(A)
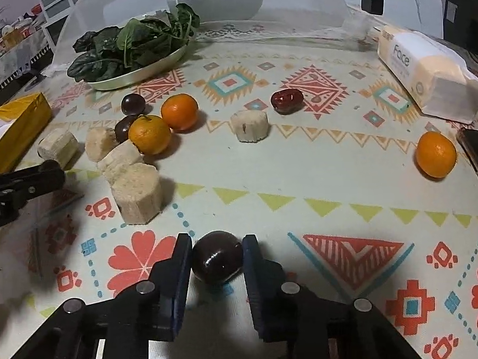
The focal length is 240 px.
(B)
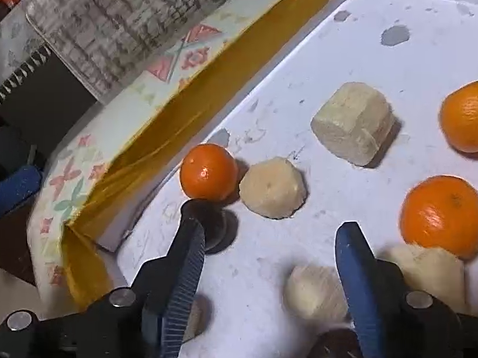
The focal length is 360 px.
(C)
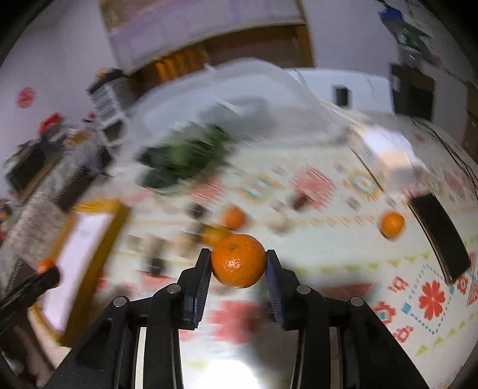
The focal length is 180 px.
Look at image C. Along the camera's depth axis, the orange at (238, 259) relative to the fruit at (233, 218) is closer.
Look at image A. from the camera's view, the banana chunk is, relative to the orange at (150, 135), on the right.
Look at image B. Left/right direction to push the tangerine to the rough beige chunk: left.
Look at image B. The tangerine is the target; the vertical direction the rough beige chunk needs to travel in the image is down.
